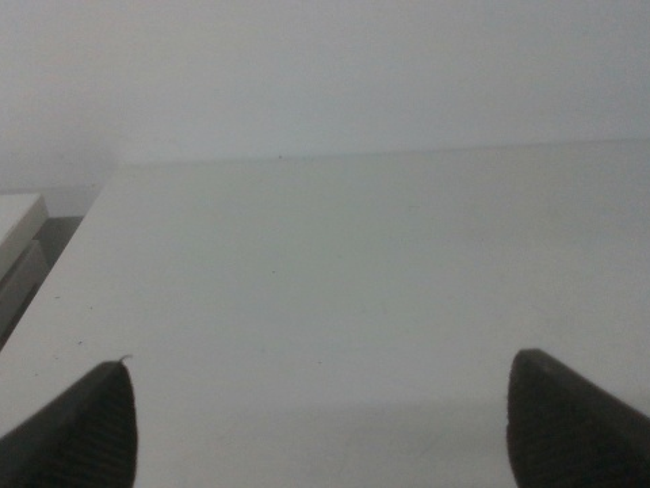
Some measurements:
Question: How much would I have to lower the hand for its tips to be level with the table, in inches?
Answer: 6.4

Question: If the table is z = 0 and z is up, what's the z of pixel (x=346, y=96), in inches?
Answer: 2.6

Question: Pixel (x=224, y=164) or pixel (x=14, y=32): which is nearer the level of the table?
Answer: pixel (x=224, y=164)

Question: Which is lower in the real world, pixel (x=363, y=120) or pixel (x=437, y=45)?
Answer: pixel (x=363, y=120)

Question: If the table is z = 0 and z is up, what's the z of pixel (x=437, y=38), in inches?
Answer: 4.5

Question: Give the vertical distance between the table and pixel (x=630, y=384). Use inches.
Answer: 0.0

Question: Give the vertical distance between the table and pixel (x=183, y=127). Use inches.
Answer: 1.6

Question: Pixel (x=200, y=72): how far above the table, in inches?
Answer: 3.8

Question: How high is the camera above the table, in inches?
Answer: 9.9

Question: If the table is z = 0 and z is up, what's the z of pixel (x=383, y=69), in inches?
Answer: 3.5

